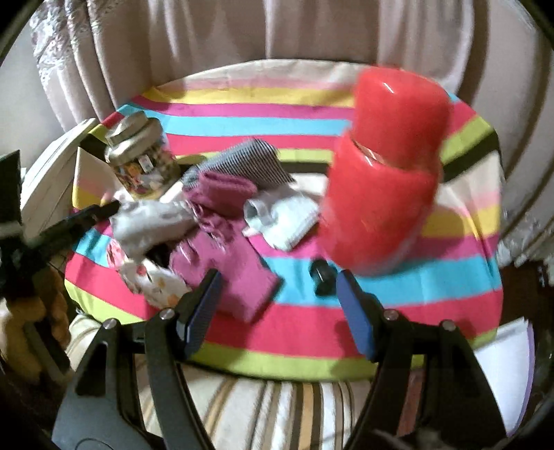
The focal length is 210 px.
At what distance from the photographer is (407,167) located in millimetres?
143

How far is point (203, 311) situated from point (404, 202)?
0.165m

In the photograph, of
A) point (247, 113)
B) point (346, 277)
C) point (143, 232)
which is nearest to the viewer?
point (346, 277)

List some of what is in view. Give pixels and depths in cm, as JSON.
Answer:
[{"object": "bright striped cloth", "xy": [277, 120], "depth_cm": 51.7}]

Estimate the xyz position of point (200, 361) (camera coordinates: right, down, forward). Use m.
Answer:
(-0.099, 0.182, 0.207)

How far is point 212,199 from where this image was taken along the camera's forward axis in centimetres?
27.9

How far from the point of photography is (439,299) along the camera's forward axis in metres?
0.217

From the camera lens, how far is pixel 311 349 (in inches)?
8.25

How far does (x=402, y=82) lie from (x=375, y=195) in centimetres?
9.6

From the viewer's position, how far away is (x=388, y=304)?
0.754ft

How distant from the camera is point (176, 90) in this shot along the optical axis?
498mm

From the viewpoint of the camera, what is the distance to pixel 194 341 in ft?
0.230

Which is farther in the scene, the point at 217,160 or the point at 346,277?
the point at 217,160

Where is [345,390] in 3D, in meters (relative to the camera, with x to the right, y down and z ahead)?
(0.070, 0.190, 0.165)

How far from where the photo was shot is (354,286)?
0.097m

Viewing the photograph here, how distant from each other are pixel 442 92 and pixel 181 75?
0.630 metres

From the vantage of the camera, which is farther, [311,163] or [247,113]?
[247,113]

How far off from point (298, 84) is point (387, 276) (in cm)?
48.9
